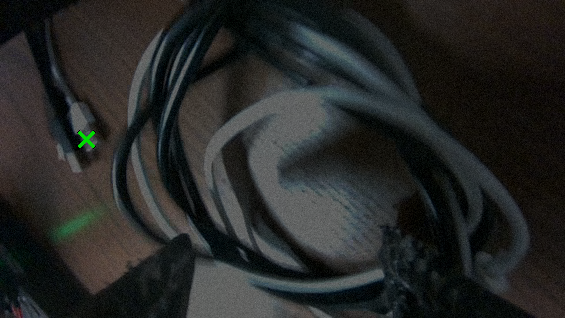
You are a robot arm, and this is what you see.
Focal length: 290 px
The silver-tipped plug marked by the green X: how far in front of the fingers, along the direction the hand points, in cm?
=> 8.6
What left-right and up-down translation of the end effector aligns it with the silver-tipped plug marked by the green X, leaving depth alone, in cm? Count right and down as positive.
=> [-11.6, -1.1]
